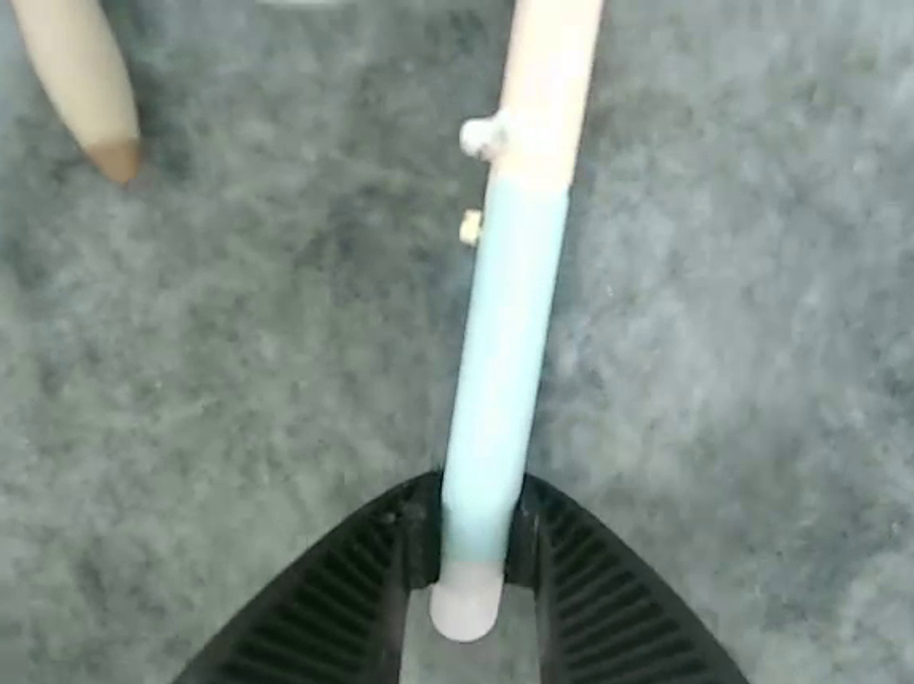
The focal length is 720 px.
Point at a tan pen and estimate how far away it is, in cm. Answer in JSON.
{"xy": [78, 78], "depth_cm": 9.7}
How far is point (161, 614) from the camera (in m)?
0.12
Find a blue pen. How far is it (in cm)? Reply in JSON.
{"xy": [503, 367], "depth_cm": 10.5}
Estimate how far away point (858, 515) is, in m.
0.12
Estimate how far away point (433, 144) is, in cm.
11.0
